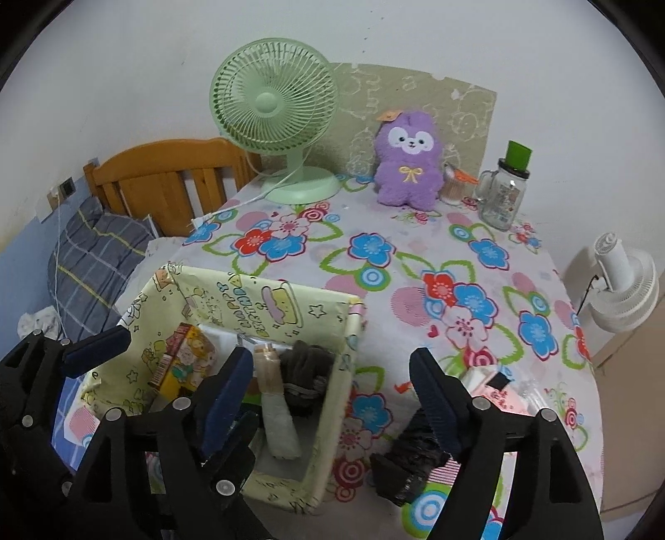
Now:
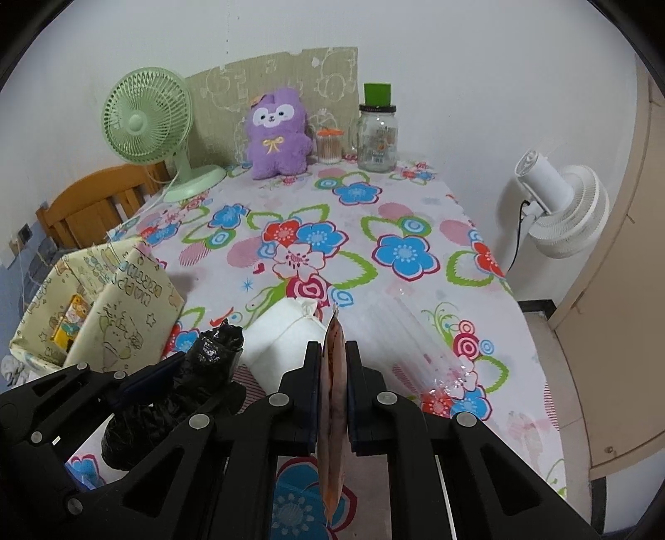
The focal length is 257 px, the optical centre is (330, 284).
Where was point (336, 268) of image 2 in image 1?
[496, 341]
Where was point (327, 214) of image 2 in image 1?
[474, 275]
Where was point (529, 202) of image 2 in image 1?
[598, 278]
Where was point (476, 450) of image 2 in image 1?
on the gripper
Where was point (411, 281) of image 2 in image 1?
[544, 361]
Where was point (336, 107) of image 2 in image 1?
[463, 146]
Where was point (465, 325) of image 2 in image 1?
[571, 401]
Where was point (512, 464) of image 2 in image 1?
on the gripper
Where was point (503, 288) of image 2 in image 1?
[590, 371]
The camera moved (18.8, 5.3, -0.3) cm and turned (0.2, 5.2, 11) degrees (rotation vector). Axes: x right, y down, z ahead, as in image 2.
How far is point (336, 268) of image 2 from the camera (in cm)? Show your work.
In image 1: (496, 341)
Lens distortion: too large to triangulate
Depth ≈ 29.0 cm
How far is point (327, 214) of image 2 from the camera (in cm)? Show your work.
In image 1: (474, 275)
Lens distortion: too large to triangulate
Depth ≈ 37.4 cm
